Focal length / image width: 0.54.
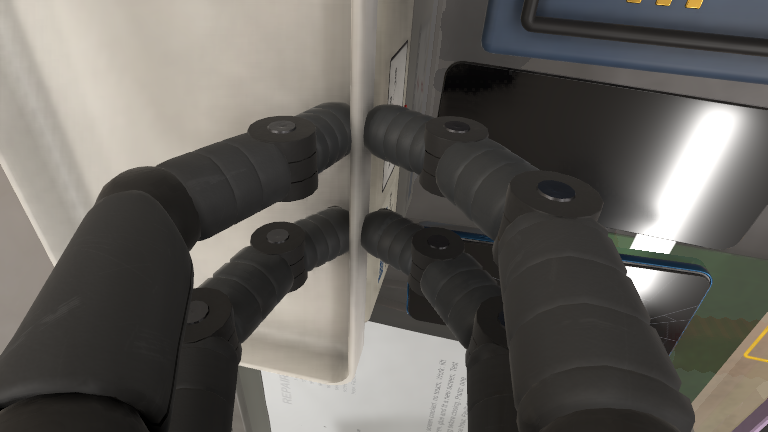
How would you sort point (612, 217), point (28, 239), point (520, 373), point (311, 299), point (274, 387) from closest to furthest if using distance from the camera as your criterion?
point (520, 373) → point (311, 299) → point (612, 217) → point (274, 387) → point (28, 239)

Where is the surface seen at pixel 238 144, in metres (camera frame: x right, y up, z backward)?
(-0.032, 0.016, -0.092)

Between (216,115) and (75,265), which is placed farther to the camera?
(216,115)

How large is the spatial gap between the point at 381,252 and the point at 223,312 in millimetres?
52

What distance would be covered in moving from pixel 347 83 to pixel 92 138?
0.103m

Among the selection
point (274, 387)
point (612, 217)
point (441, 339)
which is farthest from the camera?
point (274, 387)

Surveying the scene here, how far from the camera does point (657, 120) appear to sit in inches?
7.30

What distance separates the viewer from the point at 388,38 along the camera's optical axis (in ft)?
0.465

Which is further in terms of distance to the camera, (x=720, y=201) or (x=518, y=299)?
(x=720, y=201)

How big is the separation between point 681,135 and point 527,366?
0.595 ft

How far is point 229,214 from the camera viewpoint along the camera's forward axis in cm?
8.8

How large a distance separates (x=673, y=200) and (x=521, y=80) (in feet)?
0.311

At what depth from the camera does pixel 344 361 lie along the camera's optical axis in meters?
0.190

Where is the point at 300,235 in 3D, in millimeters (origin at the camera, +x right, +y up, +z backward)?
(-25, -6, -127)

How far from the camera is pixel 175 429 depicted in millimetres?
77

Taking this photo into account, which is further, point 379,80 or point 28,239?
point 28,239

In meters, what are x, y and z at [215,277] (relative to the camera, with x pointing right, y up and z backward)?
(-0.044, -0.016, -0.111)

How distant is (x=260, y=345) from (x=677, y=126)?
0.210m

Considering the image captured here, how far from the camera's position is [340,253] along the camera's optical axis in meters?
0.139

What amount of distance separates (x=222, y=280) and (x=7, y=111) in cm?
10.9

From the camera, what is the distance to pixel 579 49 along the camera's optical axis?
0.445ft

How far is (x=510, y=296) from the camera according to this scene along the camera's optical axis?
67mm

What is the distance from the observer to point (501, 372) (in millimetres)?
91
